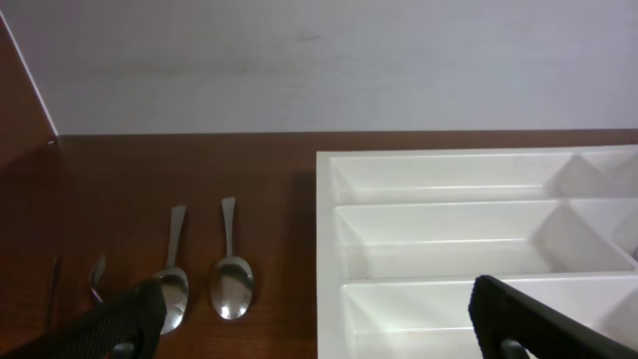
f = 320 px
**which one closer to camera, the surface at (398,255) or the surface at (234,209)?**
Weighing the surface at (398,255) against the surface at (234,209) for camera distance, the nearer is the surface at (398,255).

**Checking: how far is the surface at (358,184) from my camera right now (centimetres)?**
The depth at the surface at (358,184) is 44.2cm.

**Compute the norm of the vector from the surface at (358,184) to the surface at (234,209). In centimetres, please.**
The surface at (358,184) and the surface at (234,209) sit about 16.7cm from each other.

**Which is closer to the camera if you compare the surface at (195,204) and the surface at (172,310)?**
Out of the surface at (195,204) and the surface at (172,310), closest to the camera is the surface at (172,310).

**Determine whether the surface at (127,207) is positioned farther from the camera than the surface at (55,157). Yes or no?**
no

